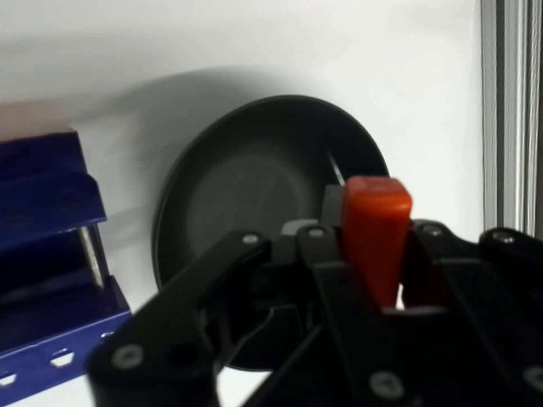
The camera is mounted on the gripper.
the bowl near (243, 198) distance from lens = 0.312 m
the bowl near (243, 198) to point (159, 82) dist = 0.098 m
point (403, 78)–point (429, 121) distance = 0.050 m
distance from camera to point (159, 82) = 0.276 m
point (241, 136) depth = 0.295 m
lens-to-point (403, 78) distance = 0.364 m
range point (241, 108) to point (403, 102) = 0.194 m
depth reading for point (429, 121) = 0.385 m
